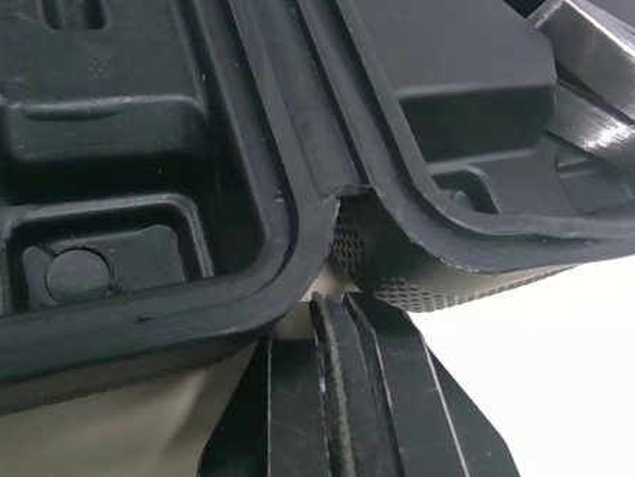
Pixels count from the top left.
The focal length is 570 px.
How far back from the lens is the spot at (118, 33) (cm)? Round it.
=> 9
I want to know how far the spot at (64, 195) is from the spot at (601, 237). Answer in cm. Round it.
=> 8
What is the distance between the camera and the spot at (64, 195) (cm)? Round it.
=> 9
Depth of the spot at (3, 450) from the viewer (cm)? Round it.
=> 8
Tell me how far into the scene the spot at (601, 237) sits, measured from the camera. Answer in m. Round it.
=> 0.09
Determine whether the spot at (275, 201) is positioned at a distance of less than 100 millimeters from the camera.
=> Yes.
